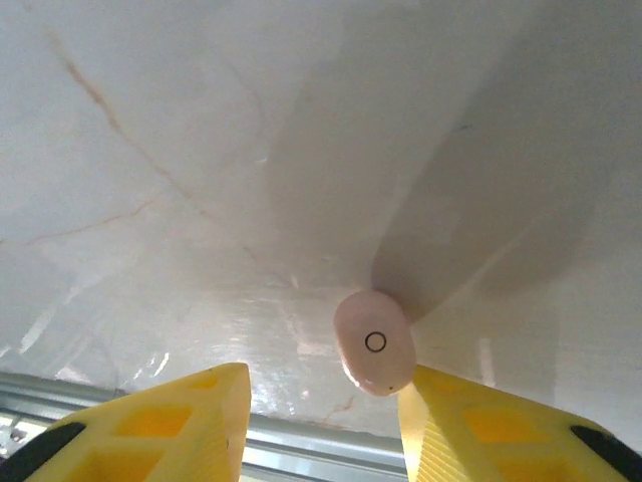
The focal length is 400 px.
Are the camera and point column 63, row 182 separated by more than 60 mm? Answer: yes
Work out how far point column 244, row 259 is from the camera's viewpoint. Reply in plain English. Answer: About 91 mm from the camera.
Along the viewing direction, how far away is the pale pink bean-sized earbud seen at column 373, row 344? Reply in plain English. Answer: Roughly 79 mm from the viewpoint.
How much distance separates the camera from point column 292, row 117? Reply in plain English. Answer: 64 mm or so.
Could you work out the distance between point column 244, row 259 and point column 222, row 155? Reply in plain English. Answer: roughly 27 mm
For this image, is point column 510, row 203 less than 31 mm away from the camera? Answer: no
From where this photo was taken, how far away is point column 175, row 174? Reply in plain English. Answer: Roughly 80 mm from the viewpoint.
